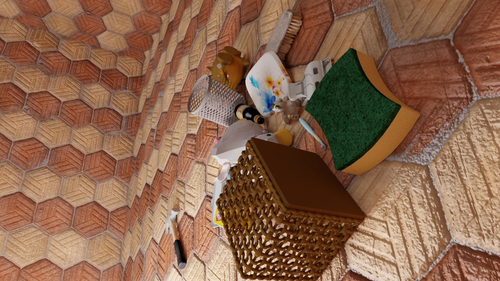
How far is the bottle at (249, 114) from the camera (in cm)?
129.5
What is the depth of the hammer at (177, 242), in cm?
171.6
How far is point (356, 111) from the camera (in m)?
0.793
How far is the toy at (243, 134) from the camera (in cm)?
114.8
